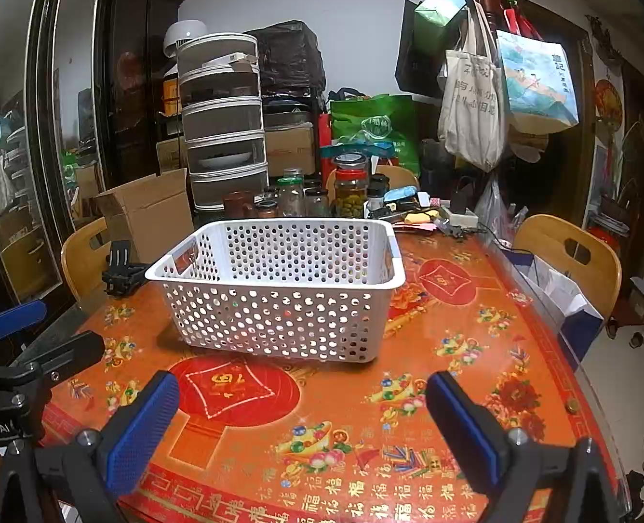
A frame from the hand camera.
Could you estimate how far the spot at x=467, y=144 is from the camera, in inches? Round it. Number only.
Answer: 33
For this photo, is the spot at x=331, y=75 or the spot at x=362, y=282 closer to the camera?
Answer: spot at x=362, y=282
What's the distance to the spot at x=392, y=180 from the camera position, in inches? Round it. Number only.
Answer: 47
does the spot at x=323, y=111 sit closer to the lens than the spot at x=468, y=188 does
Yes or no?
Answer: No.
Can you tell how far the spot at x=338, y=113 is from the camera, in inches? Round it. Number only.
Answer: 49
